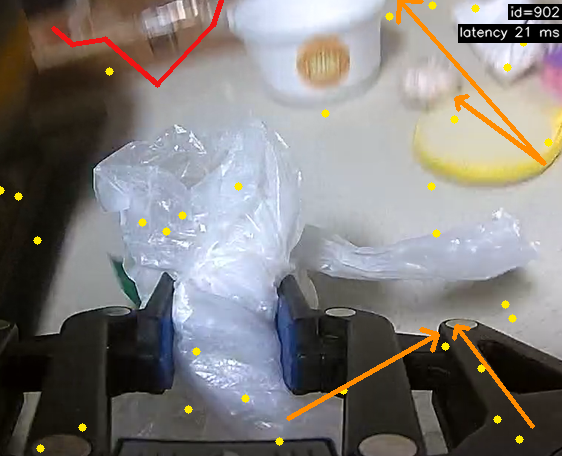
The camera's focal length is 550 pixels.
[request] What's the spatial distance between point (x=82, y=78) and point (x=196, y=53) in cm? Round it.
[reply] approx 15 centimeters
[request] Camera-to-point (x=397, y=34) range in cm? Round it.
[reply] Estimated at 54 centimeters.
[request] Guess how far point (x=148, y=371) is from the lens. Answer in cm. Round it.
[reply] About 9 centimeters from the camera.
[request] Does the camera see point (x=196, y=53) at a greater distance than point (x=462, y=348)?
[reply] yes
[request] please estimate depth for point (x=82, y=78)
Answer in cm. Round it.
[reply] The camera is 62 centimeters from point (x=82, y=78).
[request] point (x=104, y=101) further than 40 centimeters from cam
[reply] yes
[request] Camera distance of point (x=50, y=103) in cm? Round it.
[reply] It's roughly 60 centimeters from the lens.
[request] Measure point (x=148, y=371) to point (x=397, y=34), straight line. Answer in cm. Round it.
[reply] Approximately 52 centimeters.
